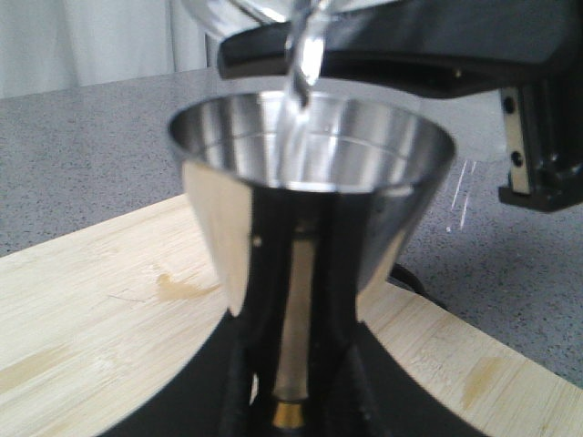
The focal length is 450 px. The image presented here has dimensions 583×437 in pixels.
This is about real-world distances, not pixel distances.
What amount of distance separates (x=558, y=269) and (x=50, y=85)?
1.894ft

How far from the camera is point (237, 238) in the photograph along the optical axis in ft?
0.212

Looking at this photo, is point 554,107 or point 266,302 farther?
point 554,107

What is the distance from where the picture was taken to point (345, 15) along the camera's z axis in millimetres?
94

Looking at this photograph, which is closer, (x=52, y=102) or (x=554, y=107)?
(x=554, y=107)

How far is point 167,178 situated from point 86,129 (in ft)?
0.452

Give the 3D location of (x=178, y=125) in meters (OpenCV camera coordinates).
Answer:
(-0.021, -0.014, 0.085)

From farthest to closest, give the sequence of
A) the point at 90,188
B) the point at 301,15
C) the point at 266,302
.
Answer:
the point at 90,188, the point at 301,15, the point at 266,302

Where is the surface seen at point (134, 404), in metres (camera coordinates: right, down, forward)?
(-0.064, 0.084, 0.185)

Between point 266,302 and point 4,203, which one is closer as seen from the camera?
point 266,302

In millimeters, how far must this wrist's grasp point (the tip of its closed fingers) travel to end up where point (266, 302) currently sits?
49

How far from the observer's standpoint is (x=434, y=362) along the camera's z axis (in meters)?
0.218

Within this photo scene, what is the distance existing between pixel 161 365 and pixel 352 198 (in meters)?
0.177

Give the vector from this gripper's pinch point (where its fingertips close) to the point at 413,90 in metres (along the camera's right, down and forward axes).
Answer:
(0.035, -0.064, 0.012)

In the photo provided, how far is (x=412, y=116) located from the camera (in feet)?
0.332

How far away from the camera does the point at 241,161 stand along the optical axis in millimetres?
98

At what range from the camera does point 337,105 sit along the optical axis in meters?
0.110

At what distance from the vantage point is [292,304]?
6.9cm

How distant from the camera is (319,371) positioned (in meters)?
0.078

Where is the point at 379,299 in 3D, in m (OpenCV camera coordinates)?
(0.049, 0.056, 0.254)

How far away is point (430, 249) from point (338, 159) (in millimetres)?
243

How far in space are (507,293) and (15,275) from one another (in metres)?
0.297

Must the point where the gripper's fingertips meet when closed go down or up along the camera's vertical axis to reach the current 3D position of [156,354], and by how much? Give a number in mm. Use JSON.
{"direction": "down", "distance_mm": 38}

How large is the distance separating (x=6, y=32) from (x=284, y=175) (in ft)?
1.740

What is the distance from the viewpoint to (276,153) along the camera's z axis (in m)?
0.104

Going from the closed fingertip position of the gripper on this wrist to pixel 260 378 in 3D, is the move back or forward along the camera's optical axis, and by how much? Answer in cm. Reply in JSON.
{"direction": "back", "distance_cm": 4.0}

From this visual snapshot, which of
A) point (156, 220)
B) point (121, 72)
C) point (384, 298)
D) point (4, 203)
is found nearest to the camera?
point (384, 298)
